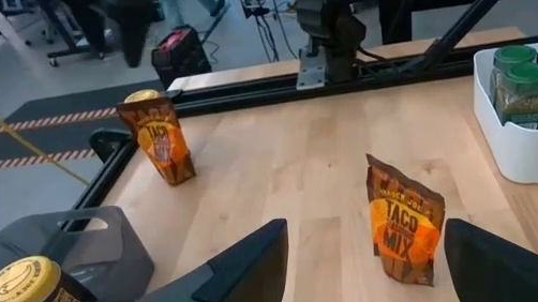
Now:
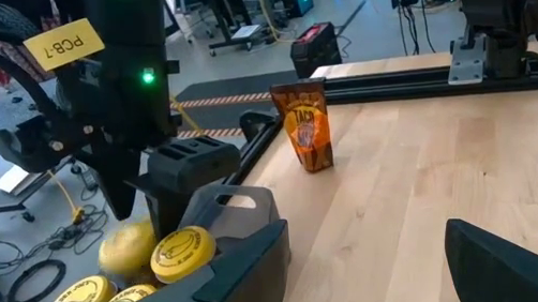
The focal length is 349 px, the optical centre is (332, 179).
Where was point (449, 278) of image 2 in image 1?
[303, 259]
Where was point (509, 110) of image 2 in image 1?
[348, 109]
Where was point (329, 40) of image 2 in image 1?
[194, 46]
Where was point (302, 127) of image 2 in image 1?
[158, 143]
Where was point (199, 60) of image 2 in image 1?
[36, 72]
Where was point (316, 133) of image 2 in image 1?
[173, 147]
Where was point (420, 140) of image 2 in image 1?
[276, 143]
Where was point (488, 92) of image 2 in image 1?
[331, 95]
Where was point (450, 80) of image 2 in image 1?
[298, 86]
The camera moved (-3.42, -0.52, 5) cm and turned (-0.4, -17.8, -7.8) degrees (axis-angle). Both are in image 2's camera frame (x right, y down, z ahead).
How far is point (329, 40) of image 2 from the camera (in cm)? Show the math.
Same point in image 1: (194, 46)
Lens distortion: small
Corrected for the turn = (194, 46) rotated by (0.4, 17.8, 7.8) degrees = (326, 42)
Parallax in x = 326 - 329 = -3 px, too small to triangulate
Depth ≈ 279.9 cm
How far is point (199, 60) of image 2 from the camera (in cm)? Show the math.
Same point in image 1: (36, 72)
Lens distortion: small
Corrected for the turn = (36, 72) rotated by (0.4, 17.8, 7.8) degrees = (200, 62)
Parallax in y = 62 - 60 = 2 px, too small to triangulate
Depth ≈ 454.2 cm
